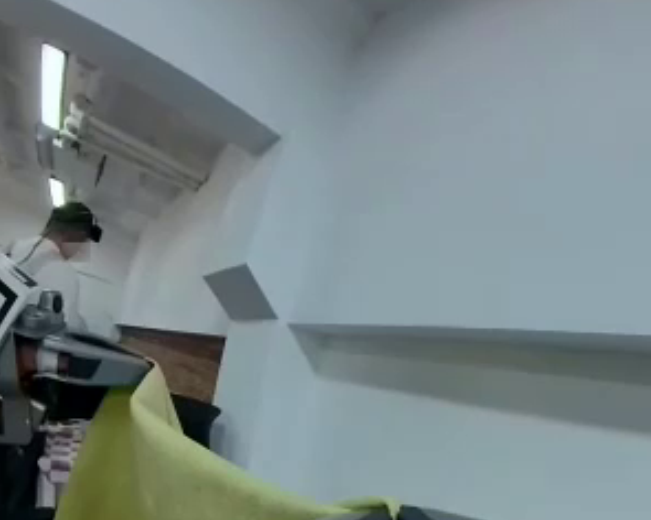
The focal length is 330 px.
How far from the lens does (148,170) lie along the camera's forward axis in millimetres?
2928

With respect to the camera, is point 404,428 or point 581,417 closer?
point 581,417

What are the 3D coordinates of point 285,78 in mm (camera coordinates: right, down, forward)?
(-170, -703, 1302)

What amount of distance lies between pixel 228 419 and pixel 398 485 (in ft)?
2.218

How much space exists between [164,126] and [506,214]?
10.460ft

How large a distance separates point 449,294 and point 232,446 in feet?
2.915

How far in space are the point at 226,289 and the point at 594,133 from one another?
47.11 inches

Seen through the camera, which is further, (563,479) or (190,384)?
(190,384)

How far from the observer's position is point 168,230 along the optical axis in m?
3.588

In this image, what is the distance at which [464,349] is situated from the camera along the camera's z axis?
74.4cm

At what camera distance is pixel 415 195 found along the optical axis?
0.875m

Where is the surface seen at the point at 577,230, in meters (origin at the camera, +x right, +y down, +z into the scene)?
(0.451, -0.079, 0.513)

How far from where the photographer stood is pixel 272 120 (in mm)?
1239

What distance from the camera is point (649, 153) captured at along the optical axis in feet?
1.493

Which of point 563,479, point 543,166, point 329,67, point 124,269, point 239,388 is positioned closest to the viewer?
point 563,479

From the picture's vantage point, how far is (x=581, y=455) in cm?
43.7

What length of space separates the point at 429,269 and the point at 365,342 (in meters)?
0.376

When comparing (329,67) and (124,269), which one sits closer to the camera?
(329,67)

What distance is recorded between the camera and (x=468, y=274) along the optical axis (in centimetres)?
65.2

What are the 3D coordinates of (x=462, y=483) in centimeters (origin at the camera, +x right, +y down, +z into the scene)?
(29.7, 50.2, 59.3)

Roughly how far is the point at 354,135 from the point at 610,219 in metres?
0.951

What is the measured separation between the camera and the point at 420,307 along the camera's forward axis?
0.714 meters

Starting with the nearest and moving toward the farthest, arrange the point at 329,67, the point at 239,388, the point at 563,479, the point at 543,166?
the point at 563,479
the point at 543,166
the point at 239,388
the point at 329,67
